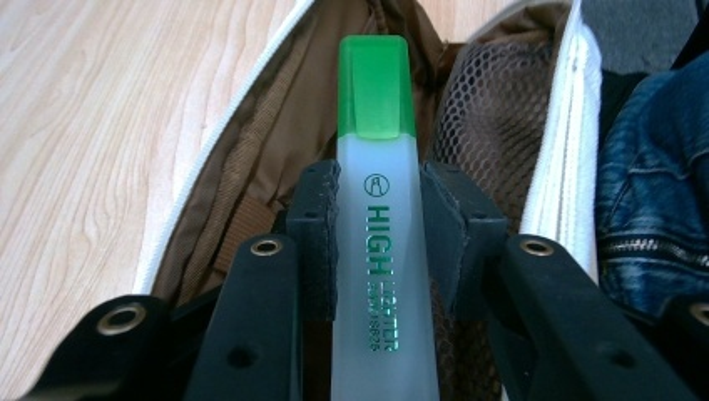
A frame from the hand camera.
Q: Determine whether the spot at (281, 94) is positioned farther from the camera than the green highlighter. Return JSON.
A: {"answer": true}
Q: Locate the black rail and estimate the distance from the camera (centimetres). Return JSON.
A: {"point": null, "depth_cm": null}
